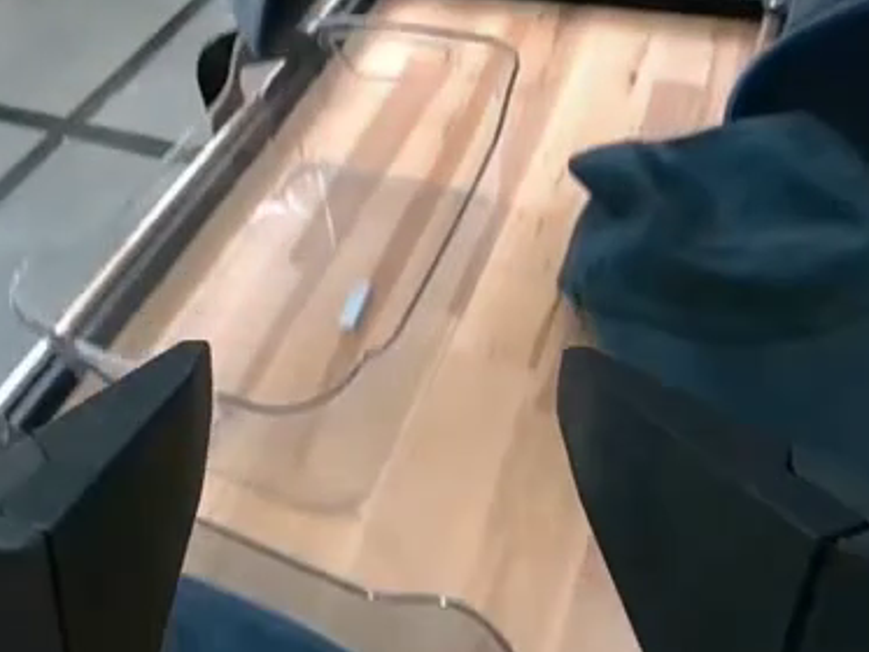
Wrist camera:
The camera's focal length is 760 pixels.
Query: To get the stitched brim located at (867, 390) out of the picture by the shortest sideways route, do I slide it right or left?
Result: right
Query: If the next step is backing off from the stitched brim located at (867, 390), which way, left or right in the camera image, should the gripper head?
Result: left
